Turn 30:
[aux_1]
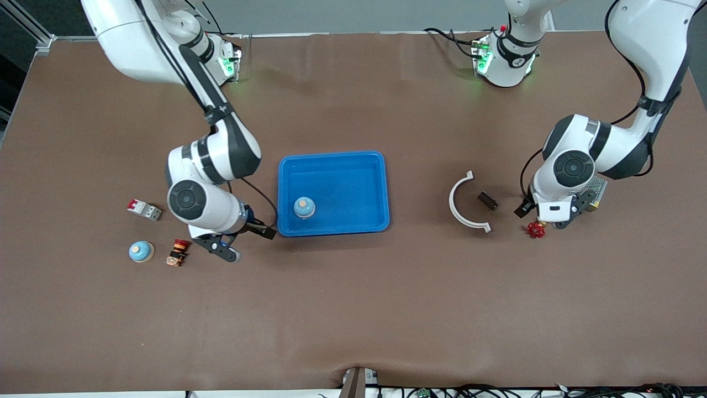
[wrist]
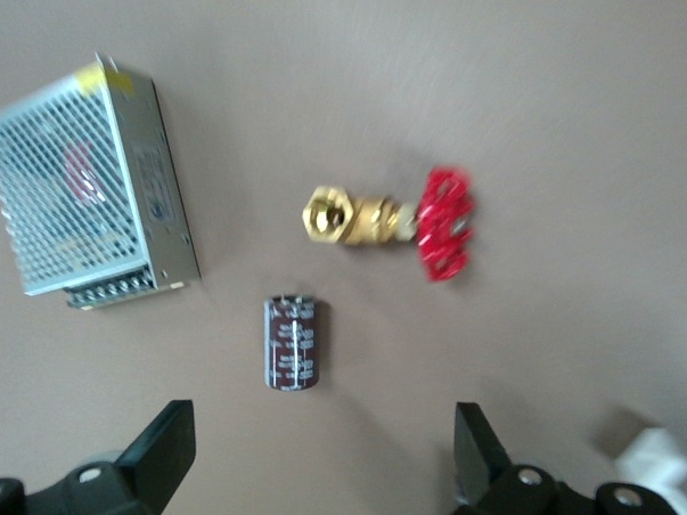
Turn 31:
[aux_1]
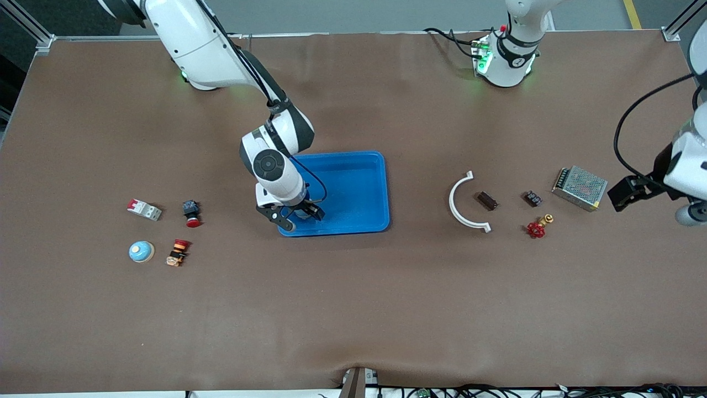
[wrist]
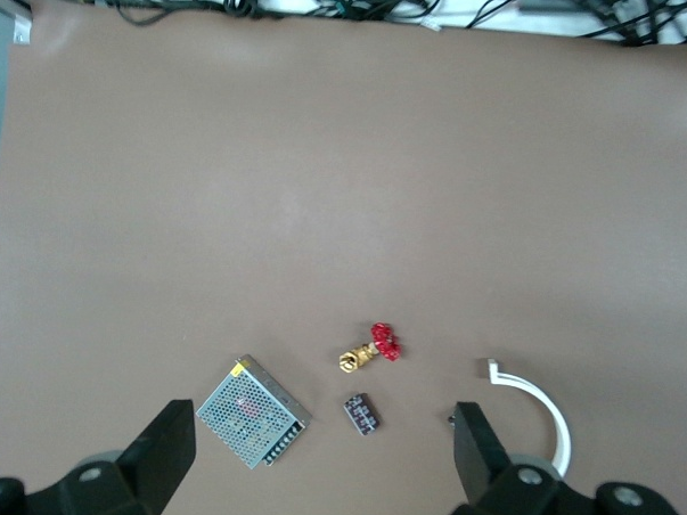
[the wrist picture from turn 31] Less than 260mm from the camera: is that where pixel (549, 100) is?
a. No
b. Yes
a. No
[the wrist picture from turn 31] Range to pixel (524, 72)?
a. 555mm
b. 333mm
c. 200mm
a. 555mm
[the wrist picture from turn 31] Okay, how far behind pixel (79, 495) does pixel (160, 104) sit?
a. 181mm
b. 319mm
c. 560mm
c. 560mm
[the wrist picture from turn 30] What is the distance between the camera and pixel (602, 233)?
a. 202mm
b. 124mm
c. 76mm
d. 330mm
a. 202mm
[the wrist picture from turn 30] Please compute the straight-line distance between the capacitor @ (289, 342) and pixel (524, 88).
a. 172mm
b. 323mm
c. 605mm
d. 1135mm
a. 172mm
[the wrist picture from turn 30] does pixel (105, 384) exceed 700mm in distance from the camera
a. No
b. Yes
a. No
